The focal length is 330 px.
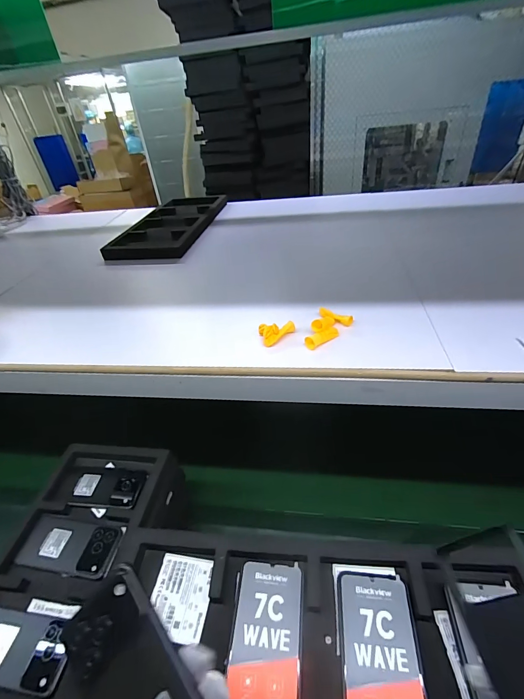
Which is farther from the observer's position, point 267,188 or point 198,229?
point 267,188

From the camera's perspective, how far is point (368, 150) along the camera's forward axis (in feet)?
6.441

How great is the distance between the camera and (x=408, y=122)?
1.852 metres

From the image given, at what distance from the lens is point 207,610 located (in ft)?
1.294

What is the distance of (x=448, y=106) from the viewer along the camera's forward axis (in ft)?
5.736

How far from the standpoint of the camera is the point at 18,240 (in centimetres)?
120.9

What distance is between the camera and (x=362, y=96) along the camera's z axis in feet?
5.733

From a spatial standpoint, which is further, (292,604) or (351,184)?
(351,184)

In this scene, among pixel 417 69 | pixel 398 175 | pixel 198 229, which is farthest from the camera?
pixel 398 175

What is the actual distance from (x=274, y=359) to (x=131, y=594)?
90.1cm

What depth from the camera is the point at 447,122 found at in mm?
1724

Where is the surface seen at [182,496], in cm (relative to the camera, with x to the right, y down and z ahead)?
(-17.0, 31.5, 71.5)

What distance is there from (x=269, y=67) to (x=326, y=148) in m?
0.485

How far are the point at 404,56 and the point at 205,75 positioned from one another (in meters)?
1.016

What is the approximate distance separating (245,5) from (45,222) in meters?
1.482

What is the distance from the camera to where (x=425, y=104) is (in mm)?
1780

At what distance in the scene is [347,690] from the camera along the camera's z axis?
1.061ft

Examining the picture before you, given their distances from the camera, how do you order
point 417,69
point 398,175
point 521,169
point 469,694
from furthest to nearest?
point 398,175 → point 417,69 → point 521,169 → point 469,694

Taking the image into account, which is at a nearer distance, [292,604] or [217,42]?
[292,604]

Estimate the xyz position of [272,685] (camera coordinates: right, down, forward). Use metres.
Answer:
(0.011, 0.334, 0.332)

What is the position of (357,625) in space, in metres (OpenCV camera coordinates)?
(0.103, 0.297, 0.359)

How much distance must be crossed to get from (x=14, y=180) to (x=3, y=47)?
47.6 cm

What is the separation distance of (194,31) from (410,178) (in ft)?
4.745
